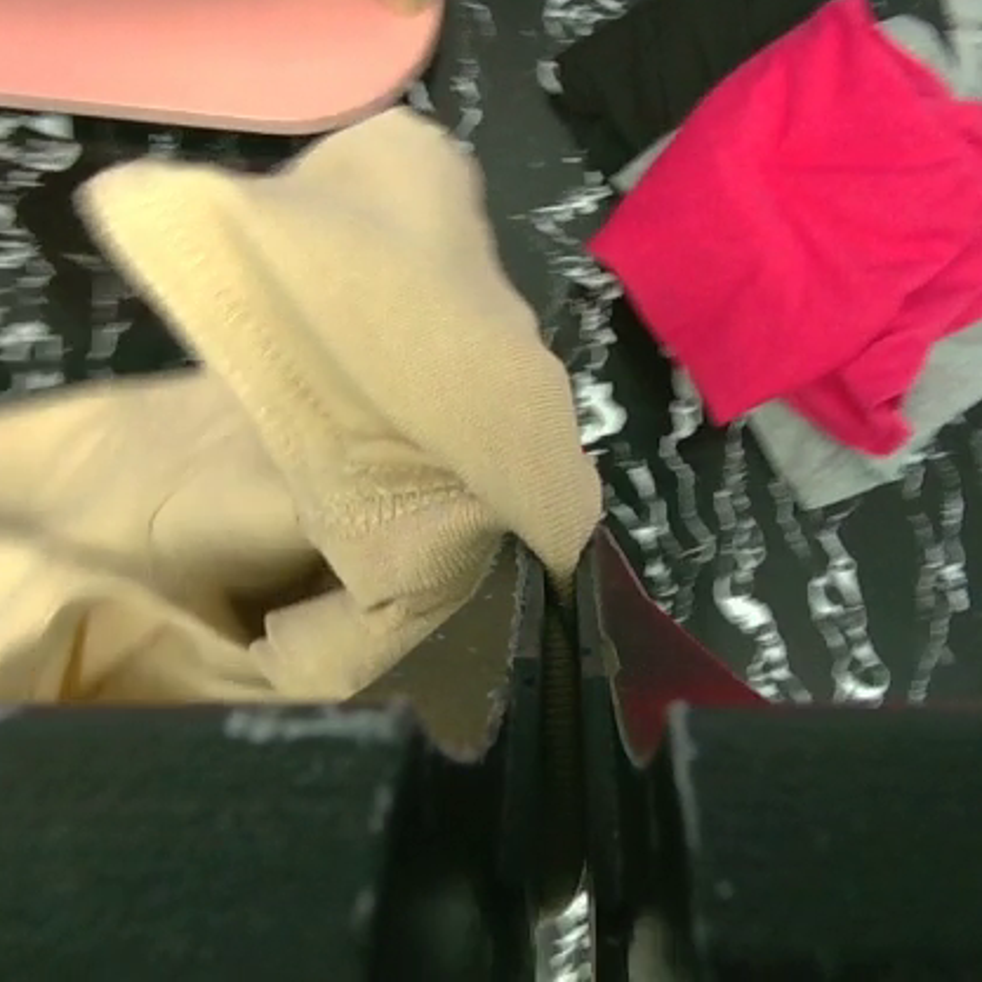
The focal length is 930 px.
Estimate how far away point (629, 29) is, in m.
0.571
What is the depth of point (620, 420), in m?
0.533
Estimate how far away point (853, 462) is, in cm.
52.7
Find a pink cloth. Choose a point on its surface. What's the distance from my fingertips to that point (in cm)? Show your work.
Where the fingertips would meet: at (561, 547), depth ≈ 14.9 cm
Pink cloth: at (827, 222), depth ≈ 49.5 cm
Ahead = object depth − fingertip depth = 49.5 − 14.9 = 34.6 cm
Right of the fingertips ≈ 13.9 cm
Down from the fingertips ≈ -12.9 cm
Distance = √(ahead² + right² + down²) = √(34.6² + 13.9² + (-12.9)²) = 39.5 cm
